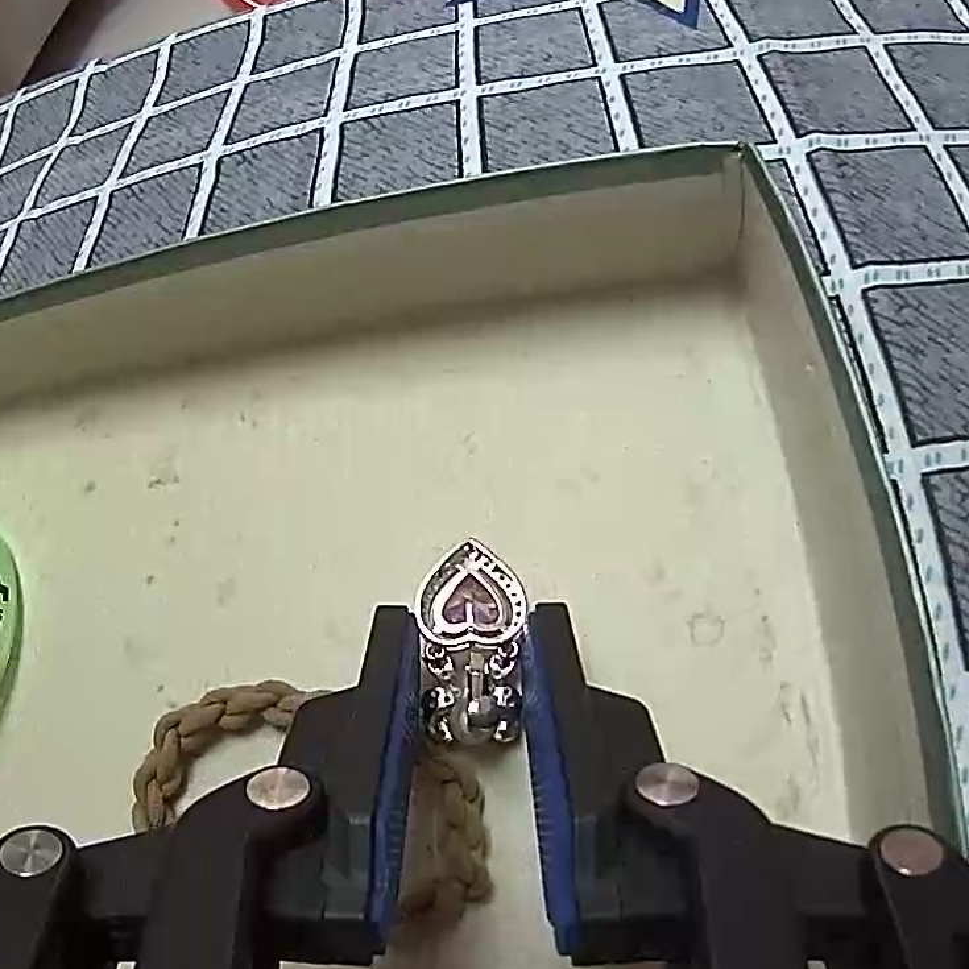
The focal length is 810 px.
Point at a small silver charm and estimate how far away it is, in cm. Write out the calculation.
Position in the image: (473, 609)
Opposite edges: (471, 539), (471, 744)
Span in the image = 744 - 539 = 205 px
Physical span ≈ 3.4 cm
Distance from the camera = focal length · physical span / span in the image = 810 · 3.4 / 205 = 13.4 cm
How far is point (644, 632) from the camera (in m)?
0.13
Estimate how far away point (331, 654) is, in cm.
13.8
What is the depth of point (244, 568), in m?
0.15
